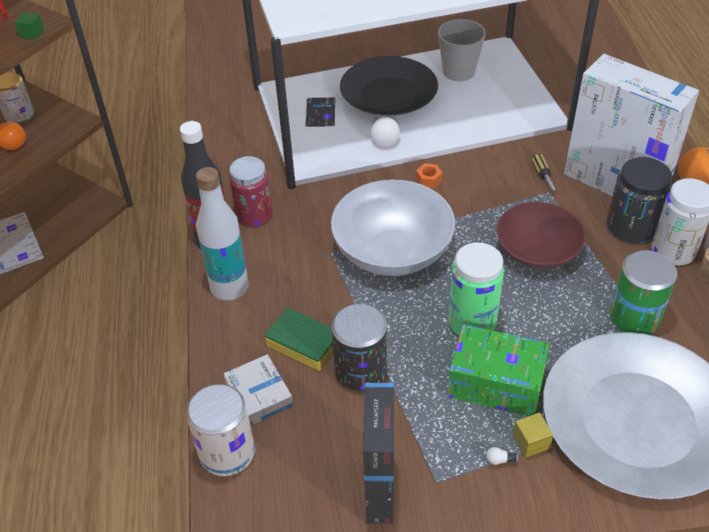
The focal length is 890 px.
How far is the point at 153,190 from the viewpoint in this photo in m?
2.541

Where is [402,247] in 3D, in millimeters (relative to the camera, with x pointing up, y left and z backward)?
(29, -77, -1422)

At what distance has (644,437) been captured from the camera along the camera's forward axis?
1.177 m

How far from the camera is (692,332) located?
4.261 feet

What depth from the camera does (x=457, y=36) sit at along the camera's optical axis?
67.34 inches

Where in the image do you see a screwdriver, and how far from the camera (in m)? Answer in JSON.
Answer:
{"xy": [543, 169], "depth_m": 1.516}

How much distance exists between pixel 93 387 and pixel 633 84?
1386 millimetres

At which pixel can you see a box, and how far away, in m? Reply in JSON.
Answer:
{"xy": [497, 370], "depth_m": 1.184}

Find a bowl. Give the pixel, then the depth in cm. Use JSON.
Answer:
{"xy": [541, 234], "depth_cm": 143.3}

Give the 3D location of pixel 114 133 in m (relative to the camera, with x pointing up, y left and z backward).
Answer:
(0.405, 0.732, -2.718)

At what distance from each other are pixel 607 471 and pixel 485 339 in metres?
0.232

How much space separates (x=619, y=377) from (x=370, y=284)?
392mm

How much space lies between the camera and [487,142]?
1588mm

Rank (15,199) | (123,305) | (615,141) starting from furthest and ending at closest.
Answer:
(15,199) > (123,305) > (615,141)

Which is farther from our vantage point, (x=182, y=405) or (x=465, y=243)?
(x=182, y=405)

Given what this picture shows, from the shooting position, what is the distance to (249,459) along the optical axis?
1.164 meters

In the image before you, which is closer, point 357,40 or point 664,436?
point 664,436

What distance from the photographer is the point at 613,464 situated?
114.9 centimetres

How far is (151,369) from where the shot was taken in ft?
6.944

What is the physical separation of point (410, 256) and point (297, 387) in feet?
0.971
